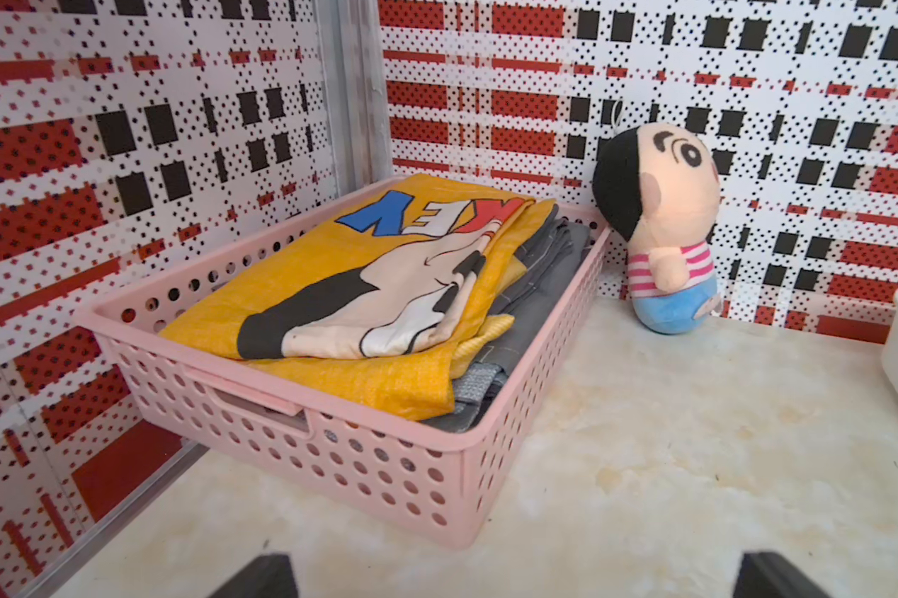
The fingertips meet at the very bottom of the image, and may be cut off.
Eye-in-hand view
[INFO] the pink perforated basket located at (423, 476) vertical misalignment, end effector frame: Down by 0.08 m
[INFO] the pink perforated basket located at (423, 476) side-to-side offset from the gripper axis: Left by 0.04 m
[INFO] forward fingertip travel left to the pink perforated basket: 0.10 m
